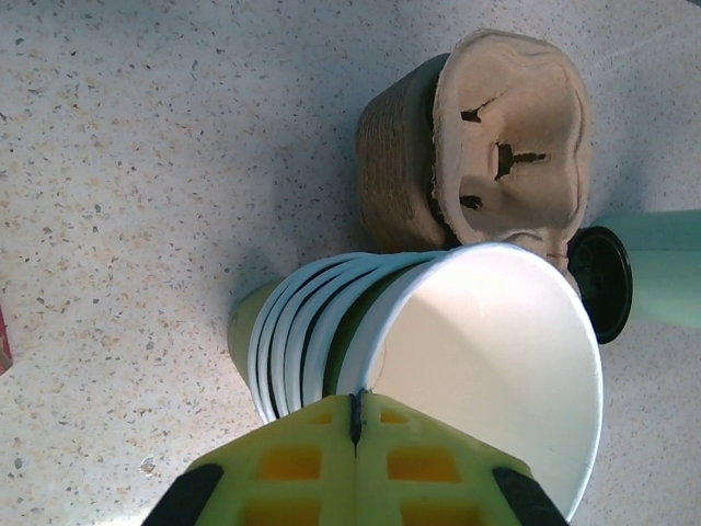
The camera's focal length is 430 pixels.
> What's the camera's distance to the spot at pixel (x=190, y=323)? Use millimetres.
260 millimetres
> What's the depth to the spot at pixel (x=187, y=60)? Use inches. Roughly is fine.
10 inches
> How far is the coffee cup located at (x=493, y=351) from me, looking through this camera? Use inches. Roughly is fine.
6 inches
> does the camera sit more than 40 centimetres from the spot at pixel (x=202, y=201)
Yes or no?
no
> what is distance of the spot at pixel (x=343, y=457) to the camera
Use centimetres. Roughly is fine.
7 centimetres
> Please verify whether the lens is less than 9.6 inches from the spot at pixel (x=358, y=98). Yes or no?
no
